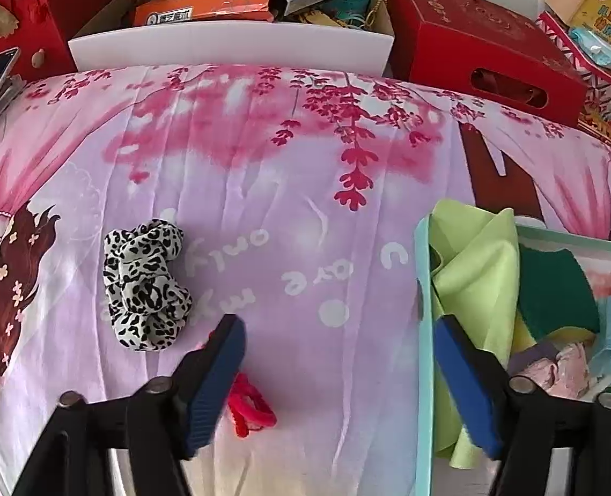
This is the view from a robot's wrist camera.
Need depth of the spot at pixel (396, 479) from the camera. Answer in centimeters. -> That's 15.9 centimeters.
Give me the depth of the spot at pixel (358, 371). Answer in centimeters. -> I'd estimate 18.9 centimeters.
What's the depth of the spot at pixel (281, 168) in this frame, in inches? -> About 9.9 inches from the camera.
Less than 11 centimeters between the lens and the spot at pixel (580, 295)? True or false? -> false
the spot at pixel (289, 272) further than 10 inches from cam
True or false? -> false
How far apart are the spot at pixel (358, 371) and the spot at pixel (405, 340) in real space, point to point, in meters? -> Around 0.037 meters.
